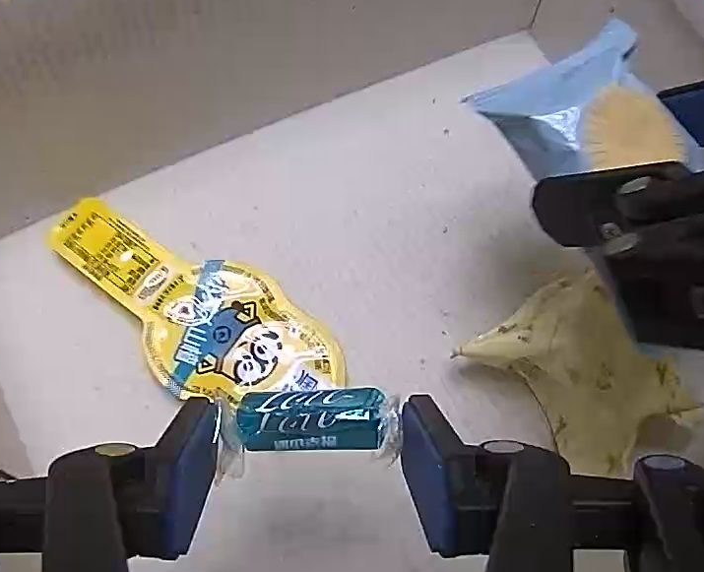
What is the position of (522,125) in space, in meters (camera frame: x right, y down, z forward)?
(0.045, -0.042, 0.189)

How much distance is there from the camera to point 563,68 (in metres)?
0.194

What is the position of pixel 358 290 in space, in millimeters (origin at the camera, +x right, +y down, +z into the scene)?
(3, 2, 275)

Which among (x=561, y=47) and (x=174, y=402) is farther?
(x=561, y=47)

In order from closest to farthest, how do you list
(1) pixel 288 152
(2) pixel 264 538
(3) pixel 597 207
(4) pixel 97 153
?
(3) pixel 597 207
(2) pixel 264 538
(4) pixel 97 153
(1) pixel 288 152

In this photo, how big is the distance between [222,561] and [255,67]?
17.7cm

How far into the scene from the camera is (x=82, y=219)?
263 millimetres

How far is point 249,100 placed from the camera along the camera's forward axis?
279mm

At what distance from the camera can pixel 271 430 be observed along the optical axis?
15.3cm

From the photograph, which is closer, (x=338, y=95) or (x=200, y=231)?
(x=200, y=231)

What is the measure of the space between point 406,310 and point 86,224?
0.123 m

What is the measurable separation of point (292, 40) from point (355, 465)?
6.08 inches

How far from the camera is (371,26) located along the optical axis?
0.908 ft

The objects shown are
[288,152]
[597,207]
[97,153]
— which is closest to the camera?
[597,207]

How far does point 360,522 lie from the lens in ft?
0.794

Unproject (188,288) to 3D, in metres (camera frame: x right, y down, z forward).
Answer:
(-0.058, 0.001, 0.257)

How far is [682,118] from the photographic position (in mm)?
197

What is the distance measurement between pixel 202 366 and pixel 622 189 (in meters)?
0.154

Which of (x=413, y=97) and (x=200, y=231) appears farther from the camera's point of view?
(x=413, y=97)

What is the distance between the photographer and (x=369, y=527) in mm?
242

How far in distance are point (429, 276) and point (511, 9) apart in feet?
0.430

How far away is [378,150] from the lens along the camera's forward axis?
29.9 cm

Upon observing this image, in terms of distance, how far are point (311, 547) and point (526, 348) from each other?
9.7 cm
